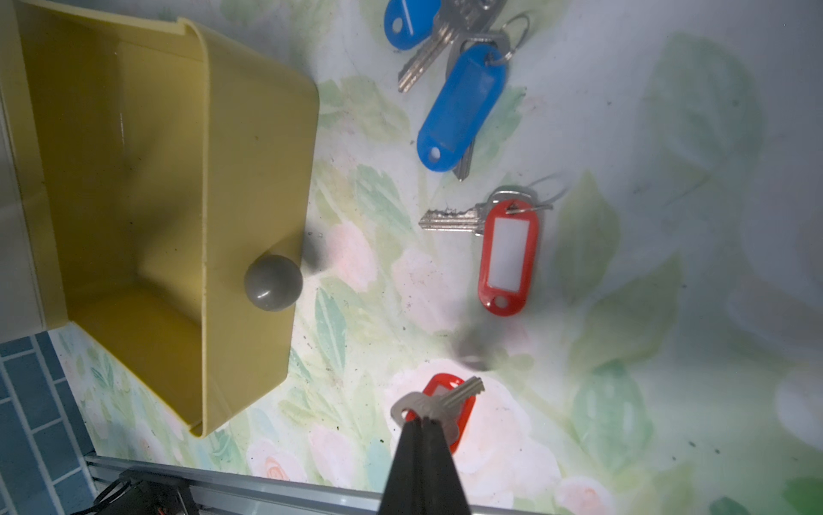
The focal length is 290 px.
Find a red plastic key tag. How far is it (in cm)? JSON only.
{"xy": [510, 231], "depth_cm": 12.4}
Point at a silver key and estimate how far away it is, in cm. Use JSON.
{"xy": [476, 22], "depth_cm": 11.5}
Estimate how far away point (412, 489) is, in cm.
6.6
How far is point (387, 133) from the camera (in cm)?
14.2
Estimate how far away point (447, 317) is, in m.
0.15
